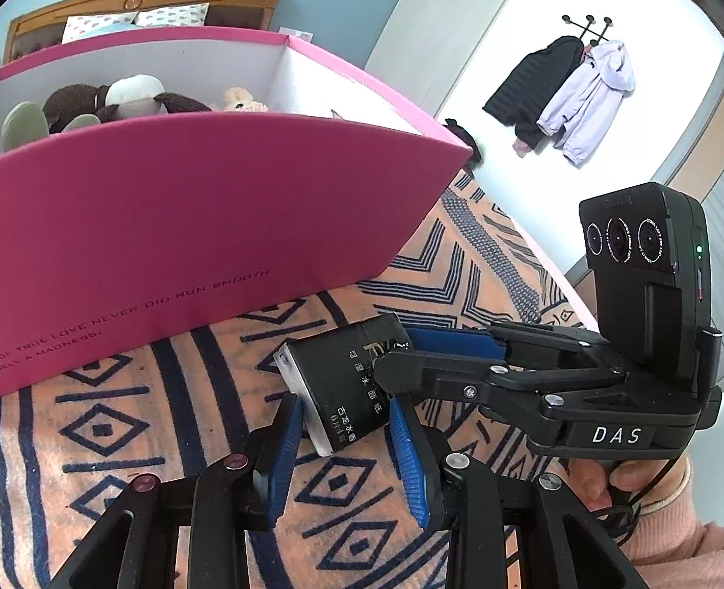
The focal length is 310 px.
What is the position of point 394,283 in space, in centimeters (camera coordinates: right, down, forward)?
(2.3, -0.8, 22.0)

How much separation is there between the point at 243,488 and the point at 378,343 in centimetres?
8.7

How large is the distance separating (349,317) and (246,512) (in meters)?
0.13

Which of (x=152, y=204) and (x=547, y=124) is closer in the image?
(x=152, y=204)

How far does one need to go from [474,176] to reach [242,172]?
1.71 meters

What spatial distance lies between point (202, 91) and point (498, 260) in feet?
1.14

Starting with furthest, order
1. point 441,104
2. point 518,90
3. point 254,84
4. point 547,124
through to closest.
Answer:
point 441,104, point 518,90, point 547,124, point 254,84

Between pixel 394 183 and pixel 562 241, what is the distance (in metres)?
1.44

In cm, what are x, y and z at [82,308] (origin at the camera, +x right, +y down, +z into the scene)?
(-9.9, 0.2, 7.9)

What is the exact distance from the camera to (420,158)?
13.0cm

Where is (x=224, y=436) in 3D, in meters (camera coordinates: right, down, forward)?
(-0.058, 0.059, 0.113)

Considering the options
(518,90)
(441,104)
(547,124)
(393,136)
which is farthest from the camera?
(441,104)

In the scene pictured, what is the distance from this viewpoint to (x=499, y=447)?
0.546 ft

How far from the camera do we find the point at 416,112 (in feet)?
0.54

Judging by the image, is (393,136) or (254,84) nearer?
(393,136)

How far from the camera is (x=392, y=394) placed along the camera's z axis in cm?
12.0

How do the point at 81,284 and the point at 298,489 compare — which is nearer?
the point at 81,284

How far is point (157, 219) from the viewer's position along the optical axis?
0.08 m

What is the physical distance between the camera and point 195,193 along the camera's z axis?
3.17 inches

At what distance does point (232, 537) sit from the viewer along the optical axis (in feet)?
0.15

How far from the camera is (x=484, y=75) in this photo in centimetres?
133.2

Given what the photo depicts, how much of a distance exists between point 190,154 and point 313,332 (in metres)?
0.12

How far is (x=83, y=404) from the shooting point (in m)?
0.09
